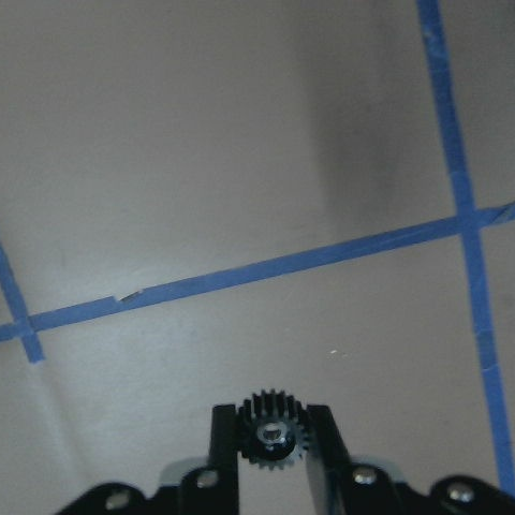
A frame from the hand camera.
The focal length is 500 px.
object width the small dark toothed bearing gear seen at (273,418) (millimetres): 20
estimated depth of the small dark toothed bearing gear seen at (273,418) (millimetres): 145
